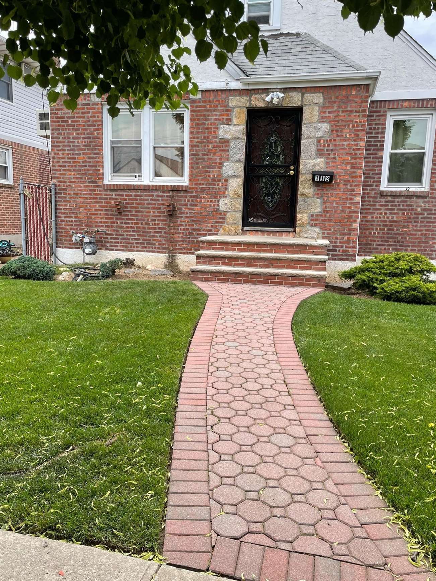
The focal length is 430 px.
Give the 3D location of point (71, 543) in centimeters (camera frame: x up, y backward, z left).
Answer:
(-114, -192, 66)

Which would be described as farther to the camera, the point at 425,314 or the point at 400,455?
the point at 425,314

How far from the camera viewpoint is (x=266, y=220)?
8.79 m

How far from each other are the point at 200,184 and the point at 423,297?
15.3ft

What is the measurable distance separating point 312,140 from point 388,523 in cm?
725

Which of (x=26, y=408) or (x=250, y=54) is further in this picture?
(x=26, y=408)

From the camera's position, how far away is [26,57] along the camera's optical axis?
84.2 inches

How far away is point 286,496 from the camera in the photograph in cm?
228

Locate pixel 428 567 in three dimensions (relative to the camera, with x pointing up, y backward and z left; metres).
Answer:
(-1.19, -1.86, -0.90)

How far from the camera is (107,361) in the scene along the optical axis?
3873 mm

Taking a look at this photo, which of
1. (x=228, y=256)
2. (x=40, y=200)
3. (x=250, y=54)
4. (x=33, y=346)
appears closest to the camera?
(x=250, y=54)

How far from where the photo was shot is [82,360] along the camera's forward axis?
3.90 m

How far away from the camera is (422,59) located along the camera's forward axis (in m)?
8.39

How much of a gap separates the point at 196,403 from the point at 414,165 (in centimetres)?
768

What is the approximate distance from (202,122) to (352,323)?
533 cm

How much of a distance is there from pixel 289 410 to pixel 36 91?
16.7 meters

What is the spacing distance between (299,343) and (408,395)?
4.52 ft

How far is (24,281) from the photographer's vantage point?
7.46 m

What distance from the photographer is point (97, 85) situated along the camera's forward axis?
2.41 m

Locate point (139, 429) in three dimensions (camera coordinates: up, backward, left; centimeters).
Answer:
(-91, -280, 52)

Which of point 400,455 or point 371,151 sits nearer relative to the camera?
point 400,455

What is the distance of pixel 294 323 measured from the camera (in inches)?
208

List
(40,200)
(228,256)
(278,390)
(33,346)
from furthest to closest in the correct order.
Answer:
(40,200) > (228,256) > (33,346) > (278,390)
